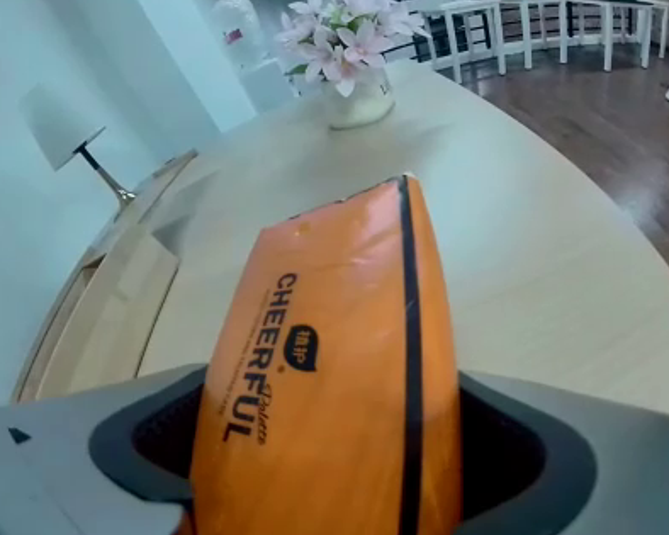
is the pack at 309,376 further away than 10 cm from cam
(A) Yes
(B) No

B

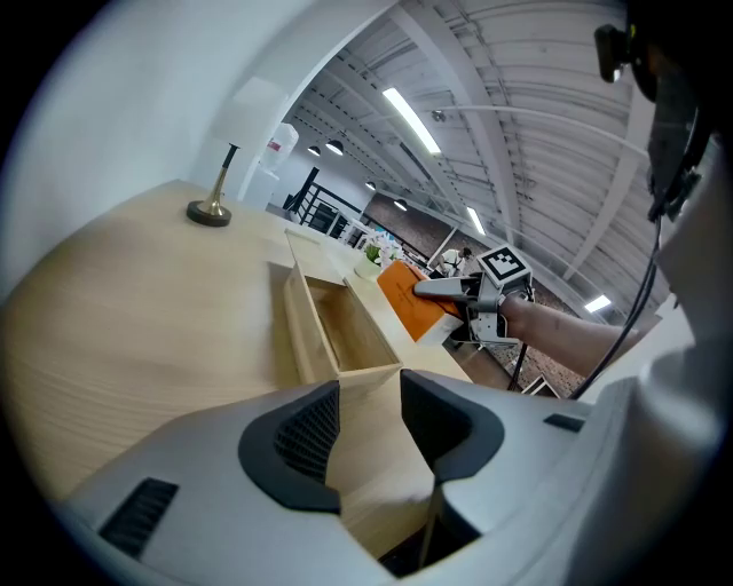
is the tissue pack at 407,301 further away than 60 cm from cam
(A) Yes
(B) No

B

